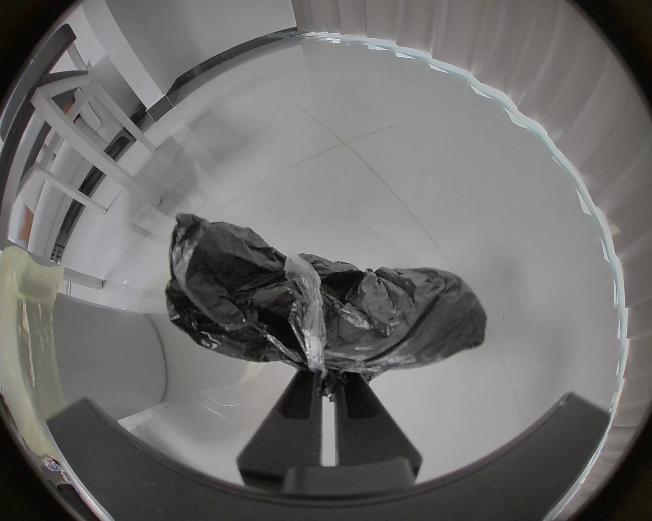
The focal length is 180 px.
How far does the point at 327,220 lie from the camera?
0.235 m

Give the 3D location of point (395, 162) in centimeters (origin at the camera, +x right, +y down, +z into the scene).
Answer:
(11.3, -16.1, 25.2)

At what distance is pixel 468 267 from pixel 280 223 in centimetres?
26.4

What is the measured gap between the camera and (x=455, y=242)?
0.205 metres

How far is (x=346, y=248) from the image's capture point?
0.723 feet

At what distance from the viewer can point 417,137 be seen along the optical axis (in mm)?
267

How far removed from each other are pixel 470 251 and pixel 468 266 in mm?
22

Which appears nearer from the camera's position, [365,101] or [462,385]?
[462,385]

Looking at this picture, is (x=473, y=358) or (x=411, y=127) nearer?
(x=473, y=358)

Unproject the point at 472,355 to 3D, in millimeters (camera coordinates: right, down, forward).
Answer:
(182, 116, 162)

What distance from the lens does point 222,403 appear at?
178 millimetres

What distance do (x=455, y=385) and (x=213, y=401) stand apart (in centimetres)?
32.0

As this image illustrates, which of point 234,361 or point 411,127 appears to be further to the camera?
point 411,127

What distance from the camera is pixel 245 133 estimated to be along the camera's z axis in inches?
12.92

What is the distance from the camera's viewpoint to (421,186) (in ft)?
0.769

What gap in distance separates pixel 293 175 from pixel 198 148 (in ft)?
1.067

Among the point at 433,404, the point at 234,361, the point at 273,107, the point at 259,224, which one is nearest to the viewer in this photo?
the point at 433,404

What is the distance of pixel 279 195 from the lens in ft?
0.844

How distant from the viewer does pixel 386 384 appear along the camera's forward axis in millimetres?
168

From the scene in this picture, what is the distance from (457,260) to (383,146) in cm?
22.3

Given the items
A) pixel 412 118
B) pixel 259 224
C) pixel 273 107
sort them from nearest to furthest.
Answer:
pixel 259 224 < pixel 412 118 < pixel 273 107

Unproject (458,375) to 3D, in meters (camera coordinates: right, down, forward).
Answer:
(0.162, 0.139, 0.158)

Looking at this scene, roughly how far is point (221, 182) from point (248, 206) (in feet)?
0.323
